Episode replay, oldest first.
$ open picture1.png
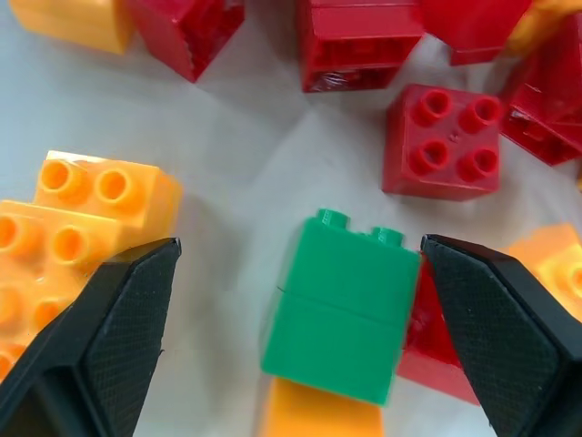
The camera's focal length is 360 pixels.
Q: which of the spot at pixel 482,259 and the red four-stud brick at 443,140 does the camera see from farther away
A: The red four-stud brick at 443,140 is more distant.
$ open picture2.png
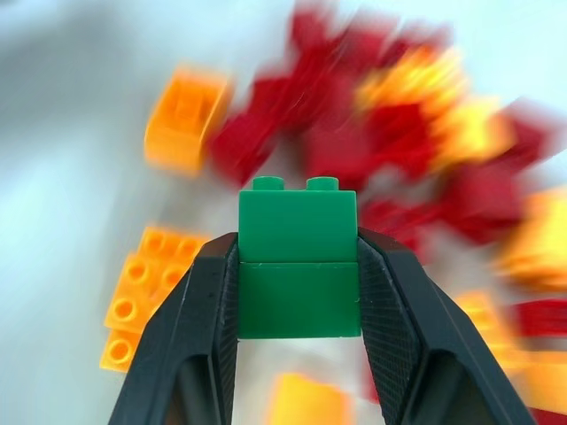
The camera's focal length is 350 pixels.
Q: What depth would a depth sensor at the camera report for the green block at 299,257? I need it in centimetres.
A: Maybe 9.0cm.
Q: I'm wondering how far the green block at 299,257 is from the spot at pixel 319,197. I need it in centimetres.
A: 1.7cm
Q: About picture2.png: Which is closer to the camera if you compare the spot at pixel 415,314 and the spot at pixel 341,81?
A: It's the spot at pixel 415,314.
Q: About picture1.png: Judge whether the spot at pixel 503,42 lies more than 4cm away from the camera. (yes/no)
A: Yes
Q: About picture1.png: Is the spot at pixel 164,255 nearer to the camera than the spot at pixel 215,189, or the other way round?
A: That would be the spot at pixel 164,255.
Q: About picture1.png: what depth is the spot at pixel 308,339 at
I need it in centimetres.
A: It's 8.9cm away.
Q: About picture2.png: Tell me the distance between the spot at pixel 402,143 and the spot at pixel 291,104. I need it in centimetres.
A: Close to 6.0cm.
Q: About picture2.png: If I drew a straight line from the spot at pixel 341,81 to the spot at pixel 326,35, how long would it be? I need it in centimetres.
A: Looks like 3.1cm.
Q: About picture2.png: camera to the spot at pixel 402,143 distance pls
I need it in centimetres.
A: Close to 17.6cm.
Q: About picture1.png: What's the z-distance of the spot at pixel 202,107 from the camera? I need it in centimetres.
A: About 11.6cm.
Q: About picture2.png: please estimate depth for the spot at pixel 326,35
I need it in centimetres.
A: I'd say 19.6cm.
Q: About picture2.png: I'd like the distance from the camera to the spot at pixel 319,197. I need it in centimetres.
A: About 9.3cm.
